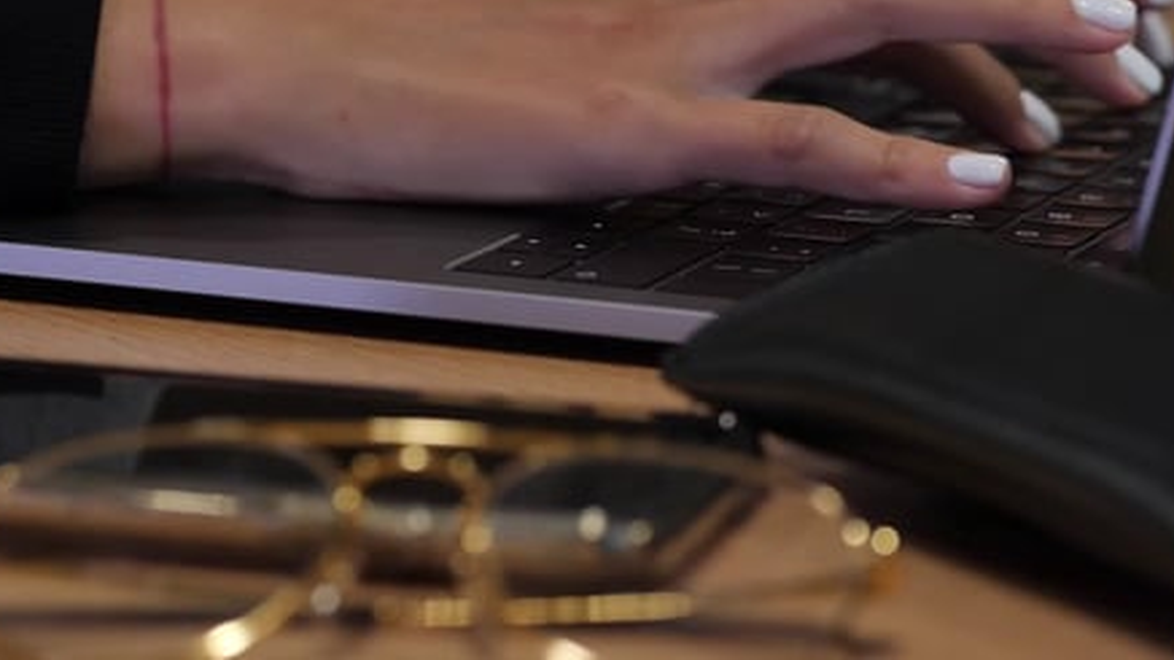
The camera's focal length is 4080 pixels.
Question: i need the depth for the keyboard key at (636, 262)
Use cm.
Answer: 74.5

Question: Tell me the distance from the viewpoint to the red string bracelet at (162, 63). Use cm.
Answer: 78.8

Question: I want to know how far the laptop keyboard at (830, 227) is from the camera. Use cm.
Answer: 77.8

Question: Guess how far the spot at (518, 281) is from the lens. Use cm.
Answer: 73.0

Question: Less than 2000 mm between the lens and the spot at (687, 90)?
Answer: Yes.

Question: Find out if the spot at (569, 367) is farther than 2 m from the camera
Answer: No.

